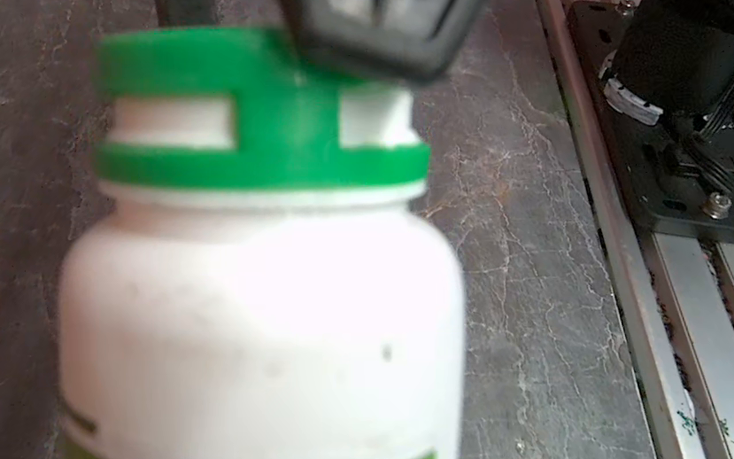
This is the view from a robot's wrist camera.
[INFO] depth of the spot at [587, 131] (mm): 376
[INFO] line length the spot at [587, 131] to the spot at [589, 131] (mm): 1
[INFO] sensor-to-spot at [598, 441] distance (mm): 256
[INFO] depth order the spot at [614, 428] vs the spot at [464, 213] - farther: spot at [464, 213]
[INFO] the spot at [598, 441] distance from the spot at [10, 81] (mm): 354
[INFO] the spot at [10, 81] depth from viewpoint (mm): 333
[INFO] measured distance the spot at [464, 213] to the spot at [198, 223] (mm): 273
